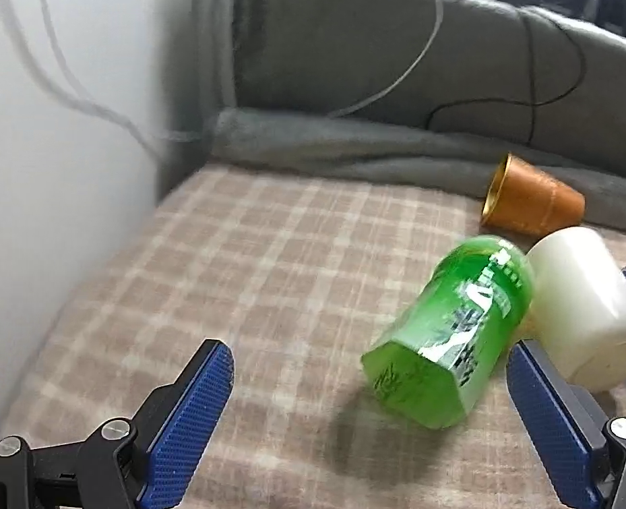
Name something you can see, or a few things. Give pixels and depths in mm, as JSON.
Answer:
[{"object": "white cup", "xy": [591, 317], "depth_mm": 197}, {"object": "checked cloth", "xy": [258, 271], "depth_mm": 313}, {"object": "green cup", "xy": [449, 332], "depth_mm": 192}]

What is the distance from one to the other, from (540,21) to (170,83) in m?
0.401

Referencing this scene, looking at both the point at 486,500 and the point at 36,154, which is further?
the point at 36,154

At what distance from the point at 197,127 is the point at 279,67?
143 millimetres

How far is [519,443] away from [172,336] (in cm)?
22.5

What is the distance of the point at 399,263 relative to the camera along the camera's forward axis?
32.3cm

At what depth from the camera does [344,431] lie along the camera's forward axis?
0.696ft

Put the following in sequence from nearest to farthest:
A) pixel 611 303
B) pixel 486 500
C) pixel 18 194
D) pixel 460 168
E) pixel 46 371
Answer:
pixel 486 500
pixel 611 303
pixel 46 371
pixel 18 194
pixel 460 168

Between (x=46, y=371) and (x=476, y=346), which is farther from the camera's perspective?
(x=46, y=371)

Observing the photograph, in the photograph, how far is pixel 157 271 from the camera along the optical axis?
31.0 cm

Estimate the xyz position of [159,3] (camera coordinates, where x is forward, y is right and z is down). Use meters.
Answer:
(0.351, -0.168, -0.252)

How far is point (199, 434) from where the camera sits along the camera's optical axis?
0.304 ft

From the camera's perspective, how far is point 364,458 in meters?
0.199

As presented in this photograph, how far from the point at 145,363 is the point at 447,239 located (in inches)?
10.27

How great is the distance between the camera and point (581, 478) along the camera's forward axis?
2.34 inches

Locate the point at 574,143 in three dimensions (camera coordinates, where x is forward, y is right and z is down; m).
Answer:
(0.376, 0.282, -0.120)

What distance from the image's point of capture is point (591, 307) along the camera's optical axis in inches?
7.91

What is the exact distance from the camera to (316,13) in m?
0.381
